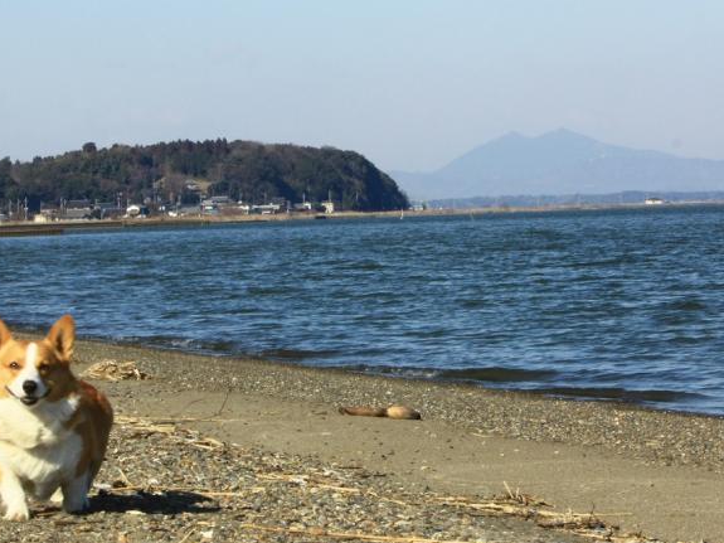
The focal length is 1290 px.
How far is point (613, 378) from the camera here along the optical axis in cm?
1866

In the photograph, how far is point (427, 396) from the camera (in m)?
16.2

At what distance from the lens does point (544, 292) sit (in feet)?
117

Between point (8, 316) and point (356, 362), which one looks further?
point (8, 316)

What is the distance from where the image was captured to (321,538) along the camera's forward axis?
7.08 m

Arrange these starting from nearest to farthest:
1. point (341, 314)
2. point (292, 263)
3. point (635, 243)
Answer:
point (341, 314), point (292, 263), point (635, 243)

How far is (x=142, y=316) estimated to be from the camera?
31167 mm

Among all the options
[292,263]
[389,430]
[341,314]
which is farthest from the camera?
[292,263]

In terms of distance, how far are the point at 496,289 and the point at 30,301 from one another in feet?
45.0

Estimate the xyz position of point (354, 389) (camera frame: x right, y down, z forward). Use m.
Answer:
(-0.10, 1.54, 16.65)

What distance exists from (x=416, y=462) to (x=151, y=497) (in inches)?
132

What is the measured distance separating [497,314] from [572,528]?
21.2 m

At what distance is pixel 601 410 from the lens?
15.2 metres

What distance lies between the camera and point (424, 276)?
153 ft

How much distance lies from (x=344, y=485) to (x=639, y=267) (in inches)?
1595

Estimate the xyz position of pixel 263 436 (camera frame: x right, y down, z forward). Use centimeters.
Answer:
(-92, 154, 1197)

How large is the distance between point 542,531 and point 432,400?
7.77 m

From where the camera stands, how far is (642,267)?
158 feet

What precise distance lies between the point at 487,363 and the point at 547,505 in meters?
11.6

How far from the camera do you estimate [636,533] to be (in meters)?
8.22

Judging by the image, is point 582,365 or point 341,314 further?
point 341,314

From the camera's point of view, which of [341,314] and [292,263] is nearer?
[341,314]

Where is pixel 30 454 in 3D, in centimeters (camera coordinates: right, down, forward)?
(-183, 101, 705)
